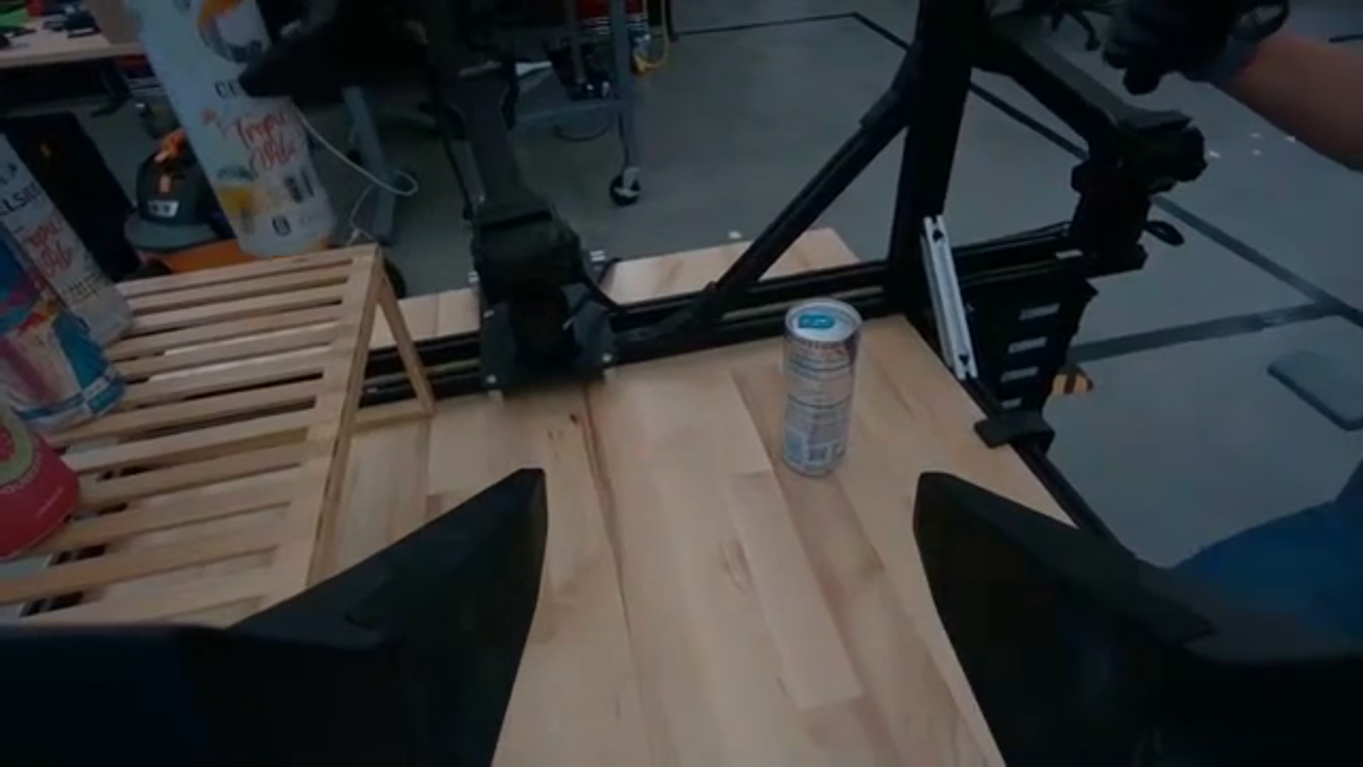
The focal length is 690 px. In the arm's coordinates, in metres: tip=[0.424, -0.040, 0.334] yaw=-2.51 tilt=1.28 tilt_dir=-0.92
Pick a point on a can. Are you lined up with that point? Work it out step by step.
Can: at (820, 320)
Going straight down, the gripper lands: below the image
Error right in the image ≈ 0.071 m
Error up in the image ≈ 0.339 m
Image right, in the arm's axes = (cos(yaw), sin(yaw)) = (cos(-2.51), sin(-2.51)) = (-0.807, -0.590)
Image up, in the arm's axes = (-sin(yaw), cos(yaw)) = (0.590, -0.807)
Move = error right × image right + error up × image up = 0.071 × (-0.807, -0.590) + 0.339 × (0.590, -0.807) = (0.143, -0.315) m
New position = tip + move = (0.424, -0.040) + (0.143, -0.315) = (0.567, -0.355) m
Length of the move = √(0.143² + (-0.315)²) = 0.346 m
Lined up (within 0.02 m)? 0.346 ≥ 0.02, so no
